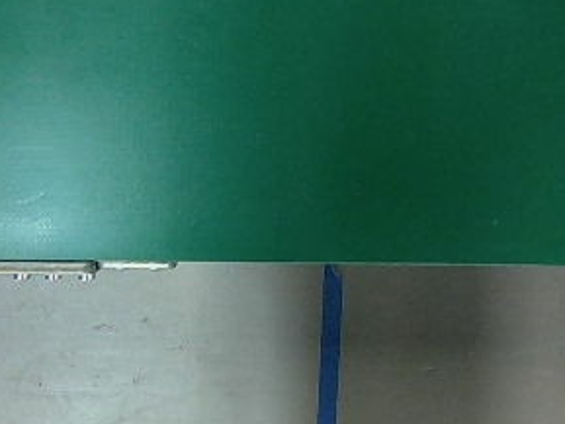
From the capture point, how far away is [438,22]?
383mm

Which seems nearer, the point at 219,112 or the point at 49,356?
the point at 219,112

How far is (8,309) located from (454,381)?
0.234m

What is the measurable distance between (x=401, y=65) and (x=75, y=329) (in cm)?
21.5

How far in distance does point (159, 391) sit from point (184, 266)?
6.8 cm

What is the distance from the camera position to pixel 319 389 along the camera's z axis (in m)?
0.472

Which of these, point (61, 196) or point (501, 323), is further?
point (501, 323)

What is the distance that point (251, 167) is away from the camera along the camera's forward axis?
0.388 metres

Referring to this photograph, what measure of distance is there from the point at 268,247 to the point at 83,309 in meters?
0.126

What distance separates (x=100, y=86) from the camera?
15.09 inches

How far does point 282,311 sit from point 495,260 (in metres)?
0.122

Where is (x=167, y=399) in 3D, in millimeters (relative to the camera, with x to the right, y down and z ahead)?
(-60, 98, 471)

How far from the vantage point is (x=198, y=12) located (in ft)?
1.248

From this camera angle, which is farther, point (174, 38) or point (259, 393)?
point (259, 393)

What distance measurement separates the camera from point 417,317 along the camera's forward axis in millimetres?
468

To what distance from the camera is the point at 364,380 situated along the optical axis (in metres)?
0.472

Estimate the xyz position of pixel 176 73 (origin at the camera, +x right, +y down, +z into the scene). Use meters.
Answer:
(-0.045, -0.059, 0.383)

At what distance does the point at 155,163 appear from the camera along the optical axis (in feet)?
1.271

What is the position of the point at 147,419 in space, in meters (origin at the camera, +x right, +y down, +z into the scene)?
(-0.071, 0.108, 0.472)

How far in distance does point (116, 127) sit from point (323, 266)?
0.137m

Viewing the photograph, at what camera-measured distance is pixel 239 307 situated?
18.34 inches
